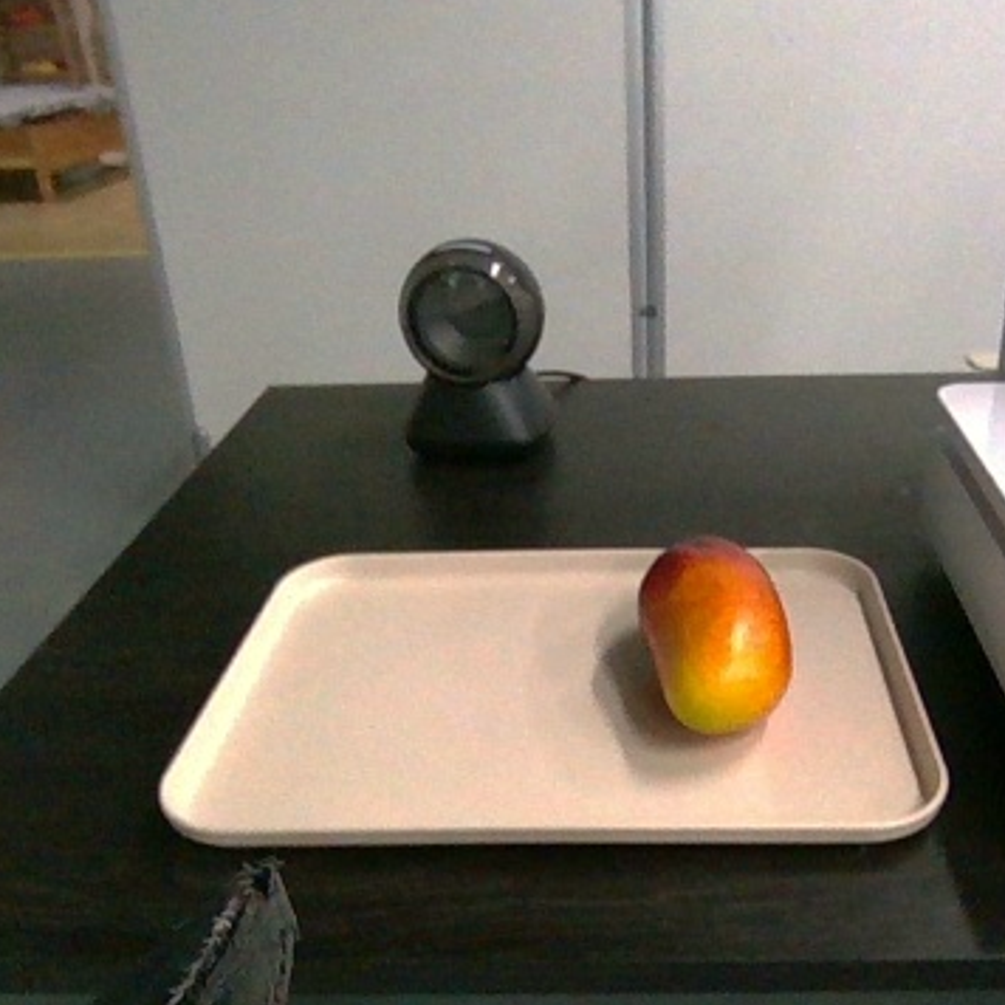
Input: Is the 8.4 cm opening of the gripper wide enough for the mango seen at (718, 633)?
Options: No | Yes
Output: Yes
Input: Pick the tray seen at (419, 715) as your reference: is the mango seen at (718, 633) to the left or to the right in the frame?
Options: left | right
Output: right
